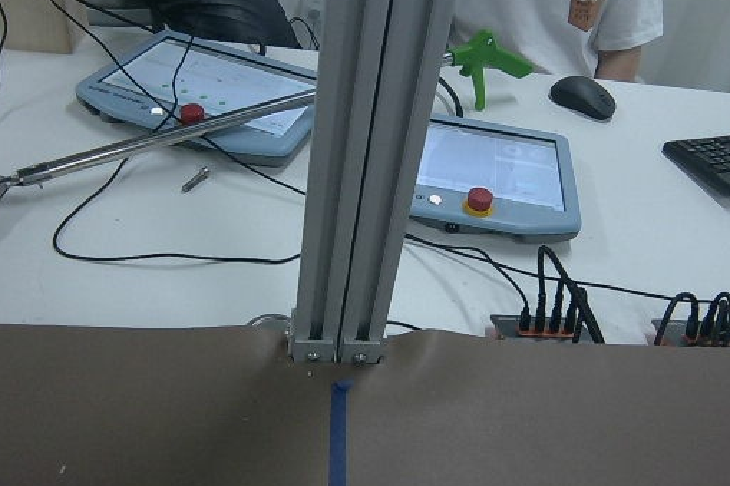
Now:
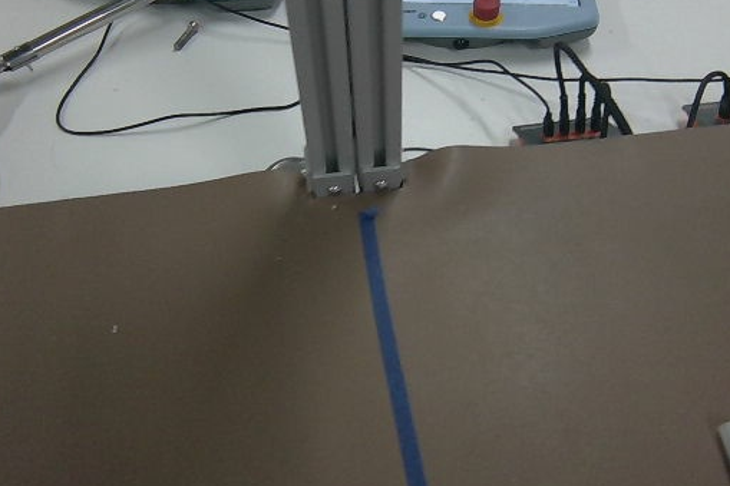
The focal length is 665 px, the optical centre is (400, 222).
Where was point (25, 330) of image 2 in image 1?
out of view
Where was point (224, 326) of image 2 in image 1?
[178, 483]
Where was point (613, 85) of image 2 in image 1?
[589, 290]
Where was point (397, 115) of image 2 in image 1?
[386, 296]
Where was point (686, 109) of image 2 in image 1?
[655, 324]
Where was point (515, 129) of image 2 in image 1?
[493, 318]
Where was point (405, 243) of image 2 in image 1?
[373, 421]
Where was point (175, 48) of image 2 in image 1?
[183, 189]
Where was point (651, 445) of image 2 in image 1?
out of view
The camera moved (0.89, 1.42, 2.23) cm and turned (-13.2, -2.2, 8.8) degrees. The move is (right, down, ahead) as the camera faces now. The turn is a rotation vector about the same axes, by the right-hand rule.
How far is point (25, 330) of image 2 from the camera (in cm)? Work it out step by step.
In image 1: out of view, so can't triangulate
Depth by eye ≈ 39.8 cm
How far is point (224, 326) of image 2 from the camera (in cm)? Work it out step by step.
In image 1: (178, 483)
Lens distortion: small
Corrected for the turn = (178, 483) rotated by (13.2, 2.2, -8.8) degrees = (247, 343)
Parallax in x = 247 - 224 = 23 px
Pixels from centre = 247 - 400 = -153 px
Depth = (focal length · move right - pixels from centre · move ahead) / parallax = (665 · 0.89 - (-153) · 2.23) / 23 = (591.85 - (-341.19)) / 23 = 933.04 / 23 = 40.6 cm
